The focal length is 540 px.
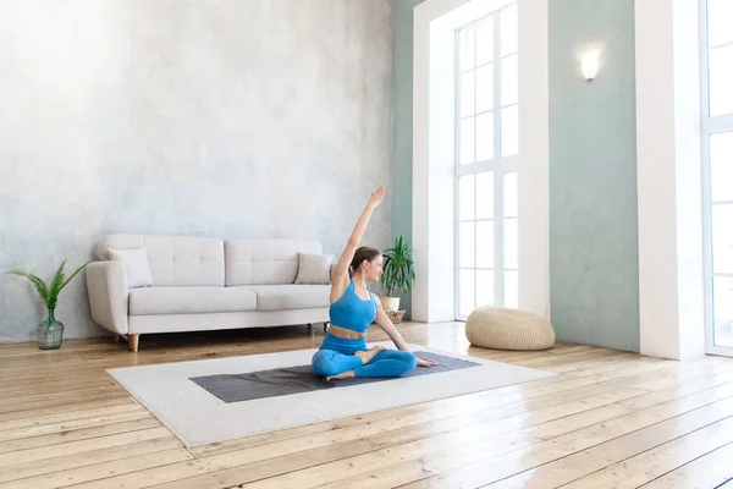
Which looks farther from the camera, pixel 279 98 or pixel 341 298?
pixel 279 98

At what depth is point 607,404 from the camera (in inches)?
102

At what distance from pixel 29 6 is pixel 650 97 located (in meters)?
5.02

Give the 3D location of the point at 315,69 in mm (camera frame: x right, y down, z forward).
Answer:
(-565, -1953, 6035)

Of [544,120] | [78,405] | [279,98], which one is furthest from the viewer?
[279,98]

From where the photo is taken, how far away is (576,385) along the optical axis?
9.71 feet

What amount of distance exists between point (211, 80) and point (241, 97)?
1.07 ft

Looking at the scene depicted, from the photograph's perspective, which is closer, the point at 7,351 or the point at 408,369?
the point at 408,369

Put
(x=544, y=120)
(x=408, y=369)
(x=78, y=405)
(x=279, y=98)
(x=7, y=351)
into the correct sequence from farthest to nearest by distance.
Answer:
(x=279, y=98), (x=544, y=120), (x=7, y=351), (x=408, y=369), (x=78, y=405)

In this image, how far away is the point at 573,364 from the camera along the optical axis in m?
3.57

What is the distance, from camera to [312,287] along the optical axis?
485 cm

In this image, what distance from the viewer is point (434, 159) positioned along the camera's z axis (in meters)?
6.08

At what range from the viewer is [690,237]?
3924mm

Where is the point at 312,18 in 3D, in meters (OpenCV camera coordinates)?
(-0.61, -2.51, 6.04)

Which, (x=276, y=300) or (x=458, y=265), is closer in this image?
(x=276, y=300)

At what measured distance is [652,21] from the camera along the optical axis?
3977 millimetres

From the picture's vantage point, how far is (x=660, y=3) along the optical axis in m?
3.94

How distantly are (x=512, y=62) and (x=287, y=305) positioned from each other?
3.36m

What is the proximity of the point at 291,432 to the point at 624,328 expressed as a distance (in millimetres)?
3061

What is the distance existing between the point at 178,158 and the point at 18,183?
1330 millimetres

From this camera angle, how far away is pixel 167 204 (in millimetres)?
5109

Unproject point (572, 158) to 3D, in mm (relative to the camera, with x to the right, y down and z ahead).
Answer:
(1737, -727, 4570)

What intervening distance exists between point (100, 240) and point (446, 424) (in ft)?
11.9
